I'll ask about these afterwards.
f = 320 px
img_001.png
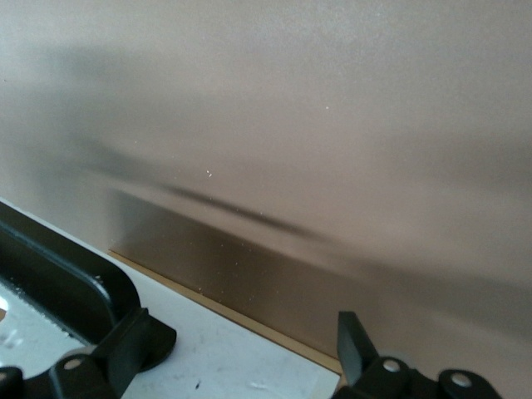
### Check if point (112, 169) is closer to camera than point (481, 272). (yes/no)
no

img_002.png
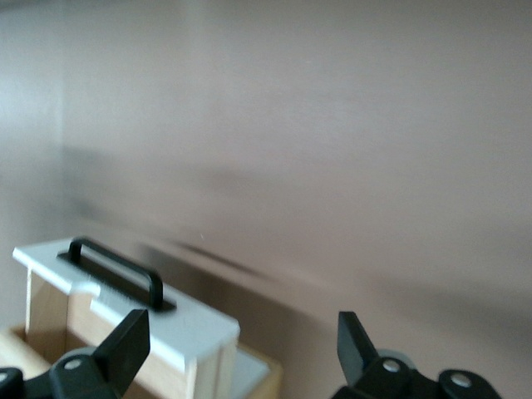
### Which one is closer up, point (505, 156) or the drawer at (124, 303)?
point (505, 156)

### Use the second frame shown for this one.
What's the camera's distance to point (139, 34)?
51.4cm

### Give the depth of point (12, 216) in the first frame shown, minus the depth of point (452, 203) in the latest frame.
-13.0cm

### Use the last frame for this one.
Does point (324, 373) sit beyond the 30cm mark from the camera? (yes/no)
yes

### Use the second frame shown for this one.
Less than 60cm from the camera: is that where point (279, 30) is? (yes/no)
yes

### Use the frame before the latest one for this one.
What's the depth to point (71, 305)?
16.3cm

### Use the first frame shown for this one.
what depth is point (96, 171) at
37.7cm

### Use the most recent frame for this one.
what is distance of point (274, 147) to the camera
41.0cm

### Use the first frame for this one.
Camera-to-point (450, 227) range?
20.0cm

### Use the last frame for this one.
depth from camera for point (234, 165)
44.5cm

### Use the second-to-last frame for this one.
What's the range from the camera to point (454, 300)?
21.4cm

